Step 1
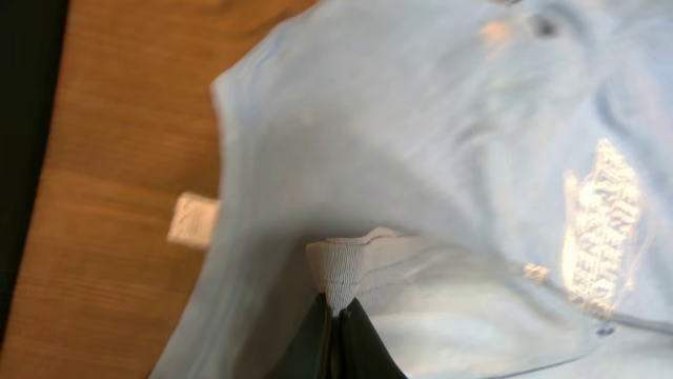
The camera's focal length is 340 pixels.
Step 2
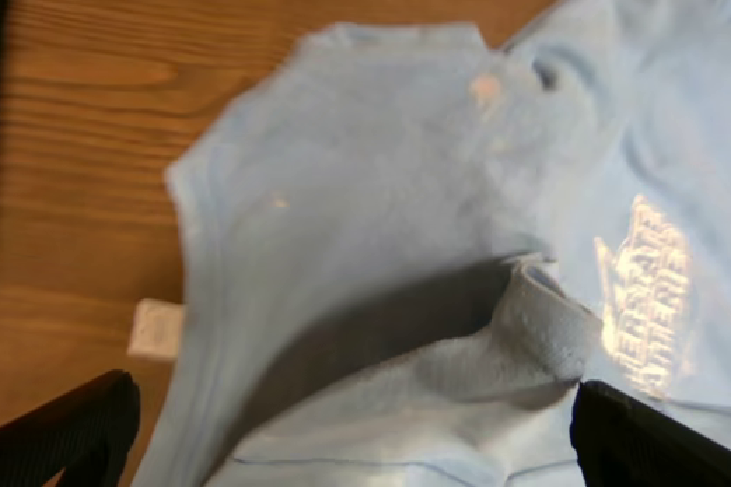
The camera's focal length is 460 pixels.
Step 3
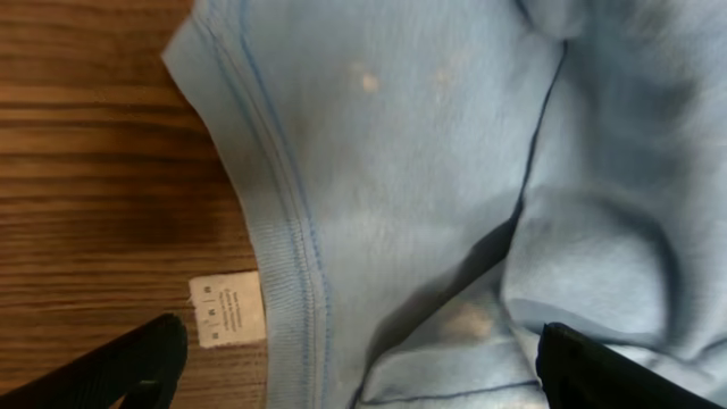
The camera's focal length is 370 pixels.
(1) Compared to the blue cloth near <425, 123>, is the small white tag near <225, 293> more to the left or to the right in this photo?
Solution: Left.
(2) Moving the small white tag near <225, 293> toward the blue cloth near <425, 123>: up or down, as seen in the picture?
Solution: Up.
